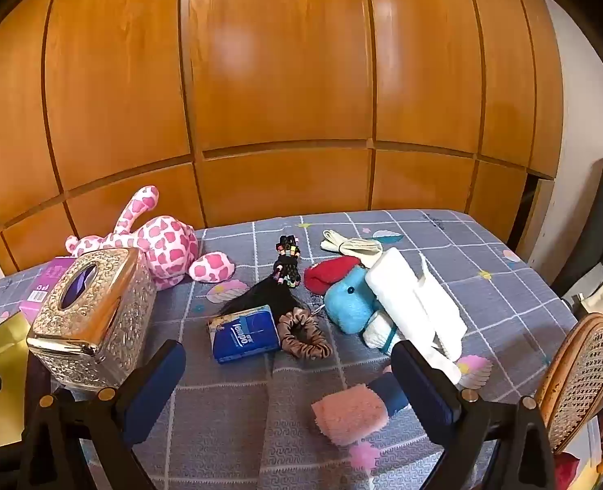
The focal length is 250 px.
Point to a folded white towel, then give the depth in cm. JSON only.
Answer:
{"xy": [411, 304], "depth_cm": 22.2}

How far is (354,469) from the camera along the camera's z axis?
15.5 cm

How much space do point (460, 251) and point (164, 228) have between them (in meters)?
0.54

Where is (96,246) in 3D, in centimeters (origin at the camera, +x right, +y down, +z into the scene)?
(-32.8, -0.7, 30.5)

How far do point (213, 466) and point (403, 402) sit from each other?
0.612ft

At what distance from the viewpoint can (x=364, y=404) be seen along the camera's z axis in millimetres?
179

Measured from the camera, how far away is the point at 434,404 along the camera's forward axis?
0.201ft

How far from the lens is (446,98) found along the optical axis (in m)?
0.48

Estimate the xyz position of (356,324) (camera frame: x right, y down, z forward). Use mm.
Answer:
(62, 89, 268)

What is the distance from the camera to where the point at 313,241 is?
1.525 feet

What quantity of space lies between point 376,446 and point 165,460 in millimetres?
208

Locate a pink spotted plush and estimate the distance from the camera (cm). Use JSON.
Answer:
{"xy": [159, 239], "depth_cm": 29.8}

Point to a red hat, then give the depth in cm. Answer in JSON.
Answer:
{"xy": [329, 274], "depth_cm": 30.9}

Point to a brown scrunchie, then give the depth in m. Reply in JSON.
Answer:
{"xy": [303, 341], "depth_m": 0.276}

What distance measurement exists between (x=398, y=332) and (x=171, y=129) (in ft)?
1.72

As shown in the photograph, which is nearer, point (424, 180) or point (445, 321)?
point (445, 321)

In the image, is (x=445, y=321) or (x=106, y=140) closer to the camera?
(x=445, y=321)

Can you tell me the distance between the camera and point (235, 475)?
0.15 m

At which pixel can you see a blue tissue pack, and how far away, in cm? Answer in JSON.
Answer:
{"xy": [244, 335], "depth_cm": 26.1}

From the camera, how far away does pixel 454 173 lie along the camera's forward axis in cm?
60.4

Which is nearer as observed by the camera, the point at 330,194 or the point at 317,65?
the point at 317,65

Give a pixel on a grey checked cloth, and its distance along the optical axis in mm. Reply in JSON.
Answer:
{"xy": [228, 430], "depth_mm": 188}

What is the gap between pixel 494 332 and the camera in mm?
276
